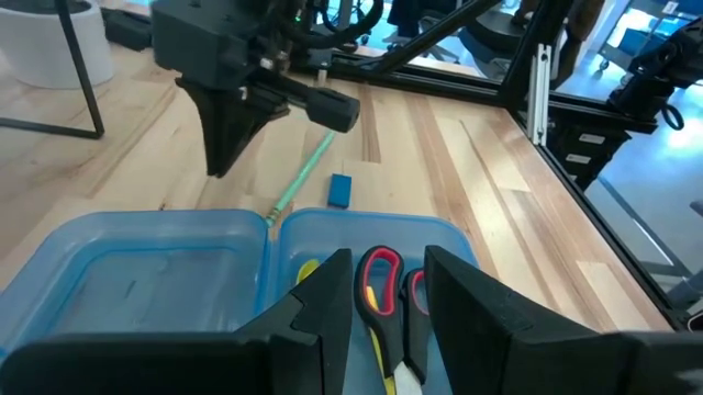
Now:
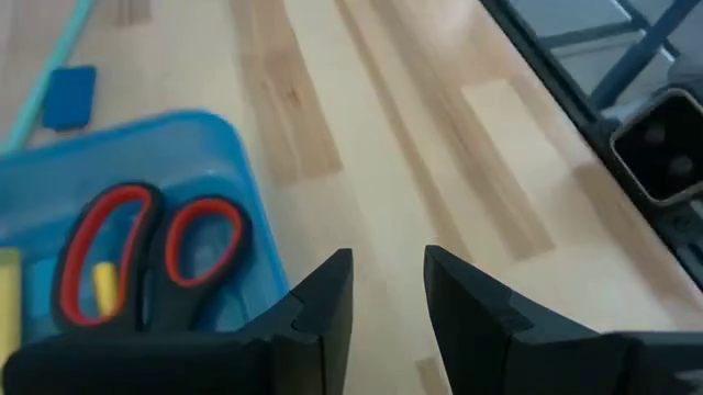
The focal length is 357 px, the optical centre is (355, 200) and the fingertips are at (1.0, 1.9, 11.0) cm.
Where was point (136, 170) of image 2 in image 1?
[391, 242]
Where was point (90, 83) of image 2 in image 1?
[349, 186]
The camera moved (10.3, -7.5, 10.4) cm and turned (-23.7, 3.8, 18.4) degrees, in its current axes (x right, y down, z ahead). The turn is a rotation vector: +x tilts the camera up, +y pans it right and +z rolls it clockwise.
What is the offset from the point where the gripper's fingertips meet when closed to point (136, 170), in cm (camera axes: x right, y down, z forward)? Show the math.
Same point in image 1: (391, 242)
Lens distortion: small
Corrected for the turn = (391, 242) rotated by (23.7, -3.8, -18.4) degrees = (356, 83)
Shift in x = 356 − 136 = 220 px
Pixels from centre = 356 − 355 = 1 px
Depth = (focal length × move right − pixels from centre × move ahead) / shift = (357 × 10.3 − 1 × 10.4) / 220 = (3677.1 − 10.4) / 220 = 3666.7 / 220 = 16.7 cm
Right of the camera = (x − centre x) × depth / focal length = (136 − 355) × 16.7 / 357 = -10.2 cm
Down from the camera = (y − centre y) × depth / focal length = (170 − 200) × 16.7 / 357 = -1.4 cm
Offset = (right, down, depth) − fingertips = (-10.2, -1.4, 16.7) − (1.0, 1.9, 11.0) = (-11.2, -3.3, 5.7) cm
Would the fingertips close on that exact spot? no
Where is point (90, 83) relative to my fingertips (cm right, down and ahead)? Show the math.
Same point in image 1: (349, 186)
Lens distortion: small
Corrected for the turn = (349, 186) rotated by (23.7, -3.8, -18.4) degrees = (293, 36)
Shift in x = 293 − 90 = 203 px
Pixels from centre = 293 − 355 = -62 px
Depth = (focal length × move right − pixels from centre × move ahead) / shift = (357 × 10.3 − (-62) × 10.4) / 203 = (3677.1 − (-644.8)) / 203 = 4321.9 / 203 = 21.3 cm
Right of the camera ≈ -16.0 cm
Down from the camera ≈ -7.1 cm
Offset = (right, down, depth) − fingertips = (-16.0, -7.1, 21.3) − (1.0, 1.9, 11.0) = (-17.0, -9.0, 10.3) cm
Would the fingertips close on that exact spot? no
